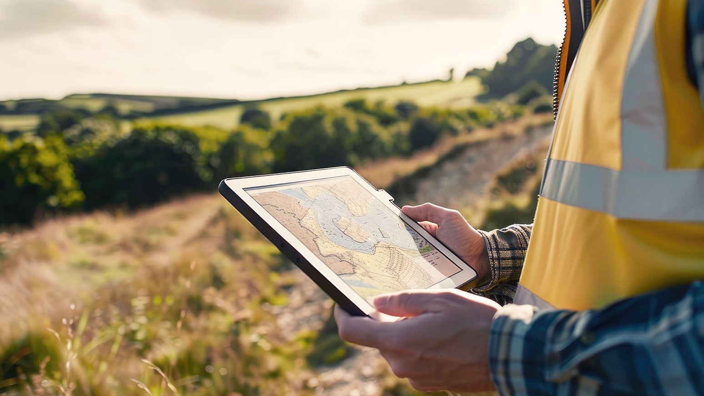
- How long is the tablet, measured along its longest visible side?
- About 27.7 centimetres, I think.
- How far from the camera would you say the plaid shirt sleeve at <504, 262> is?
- I'd say 59.0 centimetres.
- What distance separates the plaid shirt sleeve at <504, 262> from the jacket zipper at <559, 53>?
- Looks like 23.4 centimetres.
